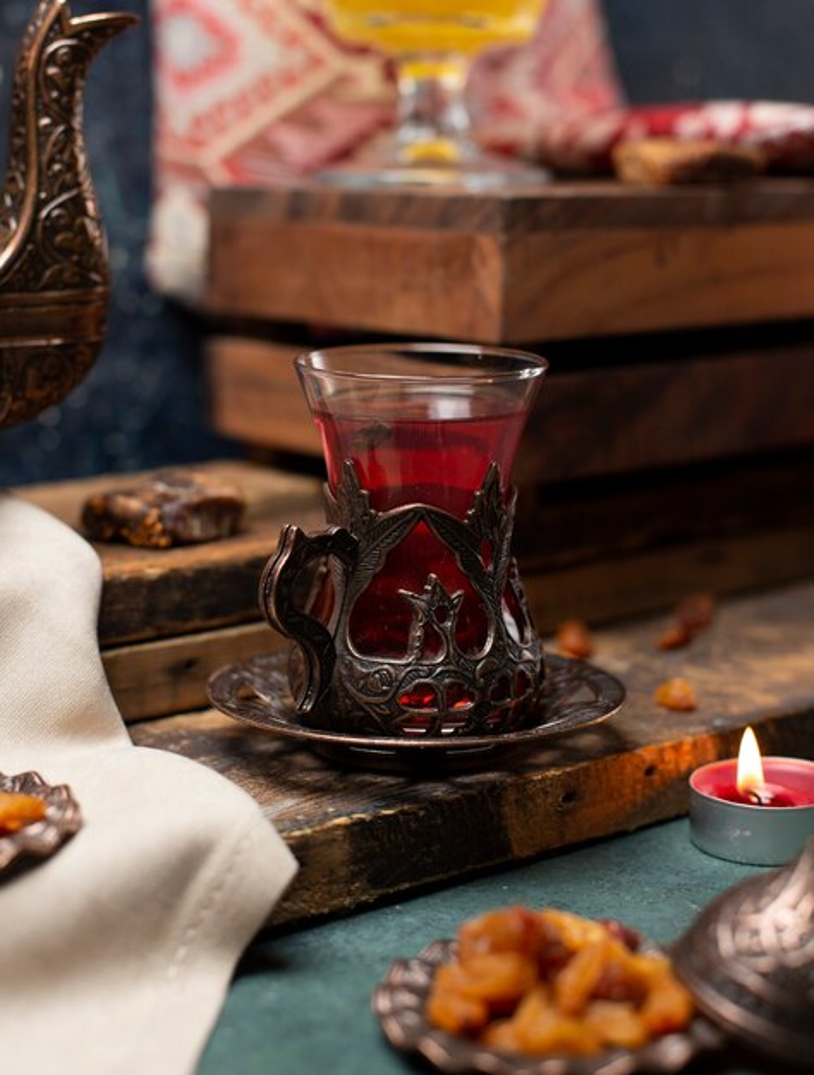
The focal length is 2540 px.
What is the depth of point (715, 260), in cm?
80.0
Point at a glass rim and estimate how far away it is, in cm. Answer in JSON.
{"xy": [426, 347], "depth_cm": 65.4}
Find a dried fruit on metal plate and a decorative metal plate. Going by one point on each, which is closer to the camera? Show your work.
Dried fruit on metal plate: pixel (553, 986), depth ≈ 54.0 cm
Decorative metal plate: pixel (462, 751), depth ≈ 63.4 cm
Depths: 54.0 < 63.4
Closer to the camera: dried fruit on metal plate
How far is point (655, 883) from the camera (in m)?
0.628
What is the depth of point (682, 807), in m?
0.672
